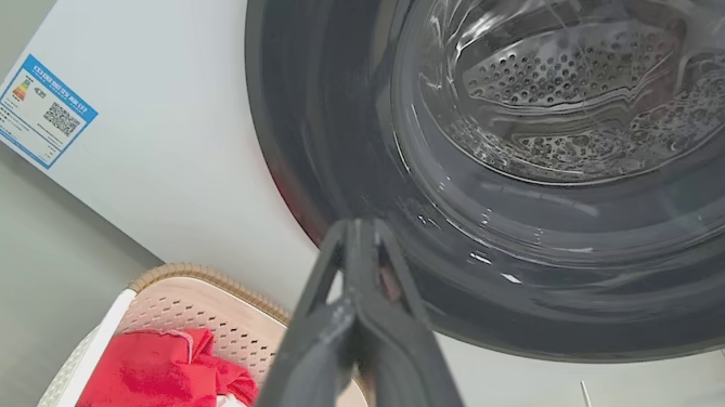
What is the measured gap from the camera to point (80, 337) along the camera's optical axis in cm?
47.6

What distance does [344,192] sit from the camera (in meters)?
0.45

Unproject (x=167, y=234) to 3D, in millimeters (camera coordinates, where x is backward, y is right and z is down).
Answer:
(-505, -187, 30)

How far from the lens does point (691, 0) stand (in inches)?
14.27

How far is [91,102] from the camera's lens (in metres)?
0.42

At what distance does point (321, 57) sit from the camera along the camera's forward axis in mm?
387

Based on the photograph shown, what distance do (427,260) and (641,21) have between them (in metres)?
0.25

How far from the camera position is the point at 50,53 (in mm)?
393

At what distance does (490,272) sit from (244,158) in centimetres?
23.7

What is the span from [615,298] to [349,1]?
0.33 m

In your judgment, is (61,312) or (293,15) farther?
(61,312)

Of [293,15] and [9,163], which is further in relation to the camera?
[9,163]

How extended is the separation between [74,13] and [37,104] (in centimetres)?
9.4

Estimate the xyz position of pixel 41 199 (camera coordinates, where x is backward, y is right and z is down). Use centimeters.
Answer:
(-49.6, -30.5, -0.4)

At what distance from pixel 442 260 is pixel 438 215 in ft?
0.14

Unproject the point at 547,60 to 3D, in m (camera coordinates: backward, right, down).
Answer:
(-0.416, 0.144, -0.111)

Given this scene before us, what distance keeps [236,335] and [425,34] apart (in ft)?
1.02

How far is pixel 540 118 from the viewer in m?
0.44

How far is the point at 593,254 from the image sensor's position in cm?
45.5

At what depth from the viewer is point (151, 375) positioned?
0.42 metres
